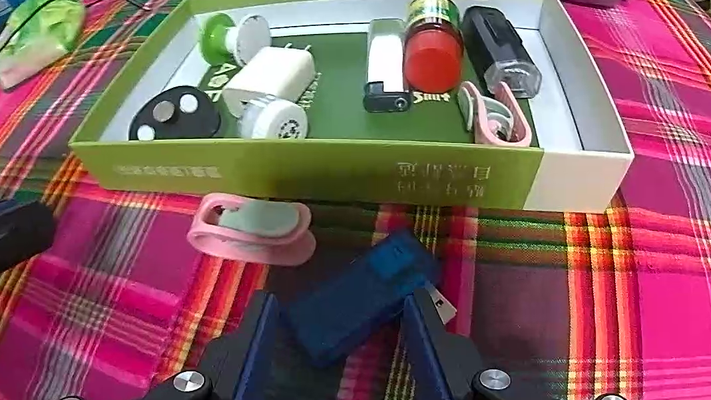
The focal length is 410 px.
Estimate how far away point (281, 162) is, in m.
0.15
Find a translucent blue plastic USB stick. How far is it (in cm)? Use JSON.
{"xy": [363, 301], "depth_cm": 12.4}
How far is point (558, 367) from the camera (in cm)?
11.2
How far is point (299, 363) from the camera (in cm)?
12.8
